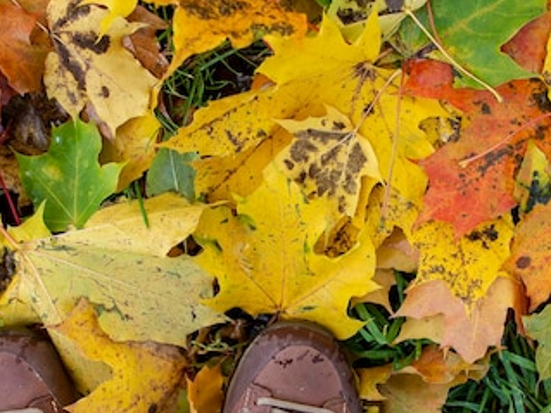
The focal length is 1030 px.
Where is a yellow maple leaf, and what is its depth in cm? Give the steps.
Position in the image: (313, 94)
Endpoints: (199, 111), (427, 139)
Size in the image = √((427 - 199)² + (139 - 111)²) = 230 px
True size ≈ 15.2 cm
Distance from the camera = focal length × true size / size in the image = 1030 × 15.2 / 230 = 68.1 cm
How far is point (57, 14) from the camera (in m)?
0.70
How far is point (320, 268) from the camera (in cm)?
71.3
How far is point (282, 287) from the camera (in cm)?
72.8
